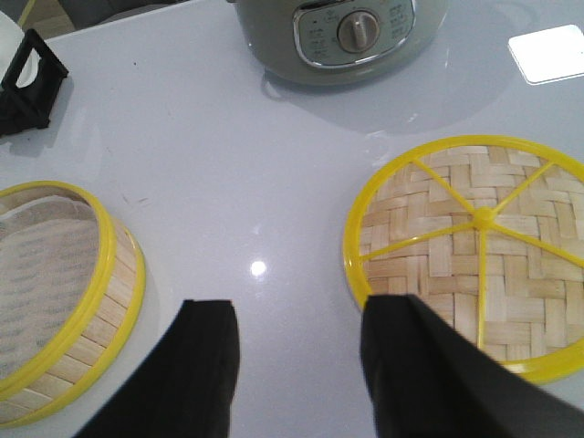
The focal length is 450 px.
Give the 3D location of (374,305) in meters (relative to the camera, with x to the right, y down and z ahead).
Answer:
(0.021, 0.023, 0.108)

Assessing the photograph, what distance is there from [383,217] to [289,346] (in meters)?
0.134

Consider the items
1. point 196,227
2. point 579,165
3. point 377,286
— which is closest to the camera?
point 377,286

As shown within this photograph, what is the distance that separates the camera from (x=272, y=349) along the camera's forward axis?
0.371 meters

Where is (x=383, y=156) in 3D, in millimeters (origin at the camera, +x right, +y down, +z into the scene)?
(97, -53, 459)

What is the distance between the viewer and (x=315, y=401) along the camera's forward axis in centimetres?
34.1

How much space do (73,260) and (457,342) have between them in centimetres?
42.2

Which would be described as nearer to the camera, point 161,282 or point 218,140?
point 161,282

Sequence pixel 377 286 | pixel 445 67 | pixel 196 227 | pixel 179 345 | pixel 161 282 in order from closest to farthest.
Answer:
pixel 179 345 < pixel 377 286 < pixel 161 282 < pixel 196 227 < pixel 445 67

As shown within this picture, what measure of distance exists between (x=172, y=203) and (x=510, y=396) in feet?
1.469

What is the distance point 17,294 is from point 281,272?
0.821 feet

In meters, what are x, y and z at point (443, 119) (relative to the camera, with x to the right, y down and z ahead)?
(0.160, -0.093, 0.470)

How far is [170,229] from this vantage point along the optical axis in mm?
467

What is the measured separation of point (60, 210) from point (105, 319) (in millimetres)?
147

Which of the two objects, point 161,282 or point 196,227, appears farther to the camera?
point 196,227

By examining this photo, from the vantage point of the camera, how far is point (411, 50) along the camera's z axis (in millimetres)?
491

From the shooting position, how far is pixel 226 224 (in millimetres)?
455

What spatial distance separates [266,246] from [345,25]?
0.739 feet

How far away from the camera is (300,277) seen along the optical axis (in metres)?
0.403

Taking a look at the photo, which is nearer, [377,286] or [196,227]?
[377,286]

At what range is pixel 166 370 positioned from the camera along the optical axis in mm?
83

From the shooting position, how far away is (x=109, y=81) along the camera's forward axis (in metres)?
0.646

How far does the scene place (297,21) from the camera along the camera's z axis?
0.437 m
